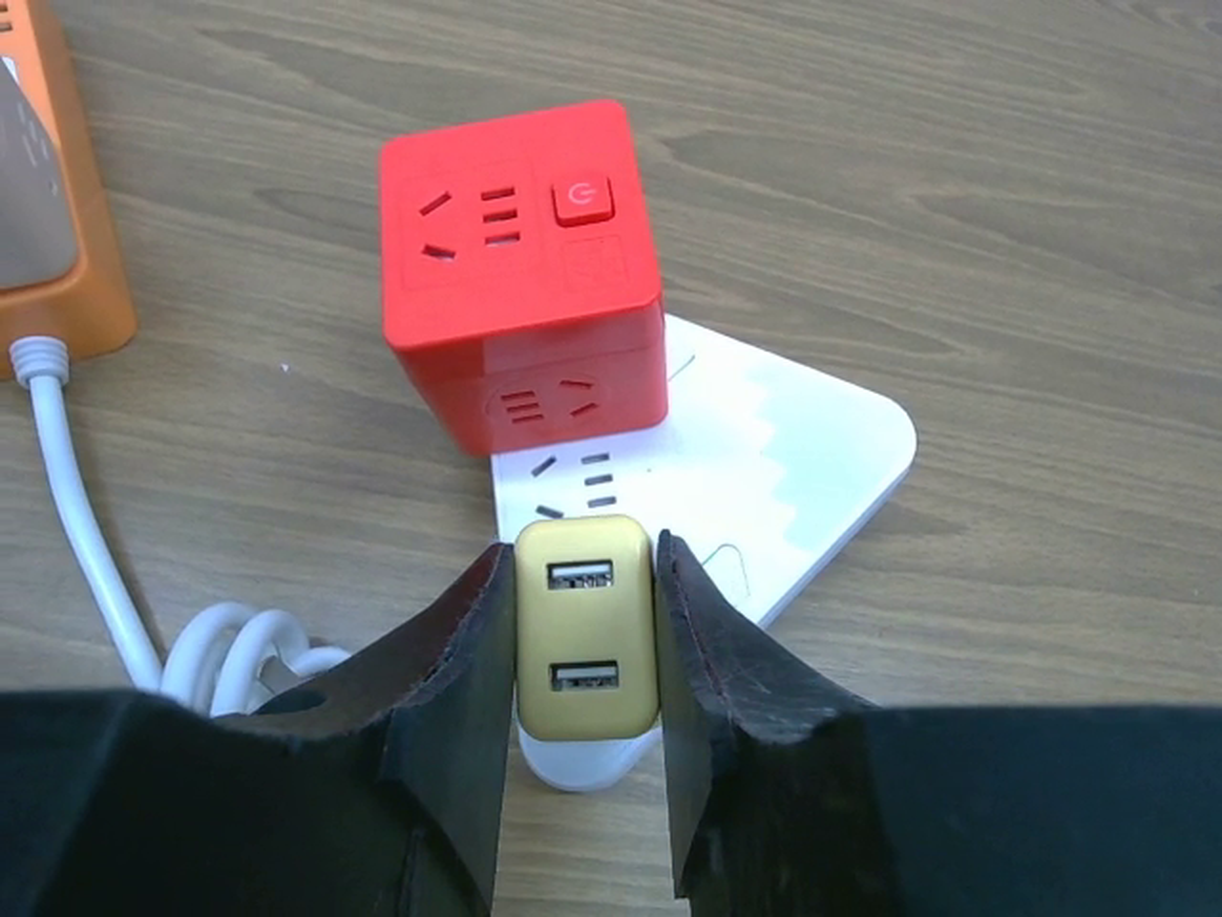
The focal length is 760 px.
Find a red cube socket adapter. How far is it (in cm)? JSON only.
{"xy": [524, 329], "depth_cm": 15.3}
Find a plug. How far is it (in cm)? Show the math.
Position in the image: (587, 663)
Edge pixels: (585, 518), (588, 740)
Apparent size = sqrt((588 - 585)^2 + (740 - 518)^2) = 222 px
Real size: about 3.9 cm
Distance = focal length * real size / apparent size = 760 * 3.9 / 222 = 13.4 cm
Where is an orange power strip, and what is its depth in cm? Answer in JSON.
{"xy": [83, 306], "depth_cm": 21.3}
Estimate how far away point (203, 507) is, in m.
0.207
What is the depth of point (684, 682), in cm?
8.5
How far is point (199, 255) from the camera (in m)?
0.235
